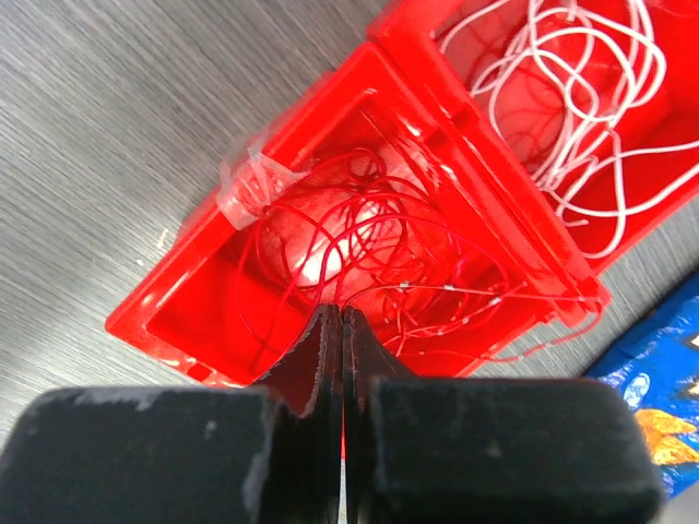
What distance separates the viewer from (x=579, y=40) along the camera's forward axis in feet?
0.618

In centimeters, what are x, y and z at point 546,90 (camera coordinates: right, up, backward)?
(9.4, 8.4, -20.5)

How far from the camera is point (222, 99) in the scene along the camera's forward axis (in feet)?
0.595

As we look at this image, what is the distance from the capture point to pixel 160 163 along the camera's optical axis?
189 mm

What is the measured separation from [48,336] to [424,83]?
0.721ft

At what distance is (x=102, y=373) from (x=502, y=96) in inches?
10.02

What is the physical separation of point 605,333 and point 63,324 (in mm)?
339

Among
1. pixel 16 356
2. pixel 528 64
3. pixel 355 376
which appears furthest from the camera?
pixel 16 356

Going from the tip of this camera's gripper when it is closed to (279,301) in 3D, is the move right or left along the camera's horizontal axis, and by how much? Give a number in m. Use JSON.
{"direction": "left", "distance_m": 0.034}

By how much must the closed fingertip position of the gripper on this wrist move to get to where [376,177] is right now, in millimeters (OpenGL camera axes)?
(16, 61, -61)

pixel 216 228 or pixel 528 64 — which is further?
pixel 528 64

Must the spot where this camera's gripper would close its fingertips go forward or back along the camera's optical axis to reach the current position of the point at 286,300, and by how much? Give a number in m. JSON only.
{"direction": "forward", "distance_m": 0.078}

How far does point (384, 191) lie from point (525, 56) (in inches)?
3.31

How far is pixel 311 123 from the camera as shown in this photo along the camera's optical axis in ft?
0.392

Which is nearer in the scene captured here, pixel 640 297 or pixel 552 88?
pixel 552 88

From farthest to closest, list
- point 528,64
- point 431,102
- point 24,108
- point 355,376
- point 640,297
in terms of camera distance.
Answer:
point 640,297, point 528,64, point 24,108, point 431,102, point 355,376

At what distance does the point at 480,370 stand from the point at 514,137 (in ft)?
0.522

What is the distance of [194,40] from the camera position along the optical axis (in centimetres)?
16.9

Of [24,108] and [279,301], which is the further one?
[279,301]

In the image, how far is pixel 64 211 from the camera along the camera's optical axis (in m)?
0.190

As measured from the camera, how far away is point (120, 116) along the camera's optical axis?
6.95 inches

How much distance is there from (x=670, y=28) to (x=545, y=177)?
0.262 feet

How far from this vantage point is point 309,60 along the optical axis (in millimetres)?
181

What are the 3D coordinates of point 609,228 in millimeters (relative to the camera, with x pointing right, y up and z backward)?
(124, 17, -203)

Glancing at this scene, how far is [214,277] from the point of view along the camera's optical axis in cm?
19.0

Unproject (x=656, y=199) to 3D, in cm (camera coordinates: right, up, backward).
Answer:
(13.5, 2.9, -18.7)

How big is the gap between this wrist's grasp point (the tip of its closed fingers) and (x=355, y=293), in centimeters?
8.8
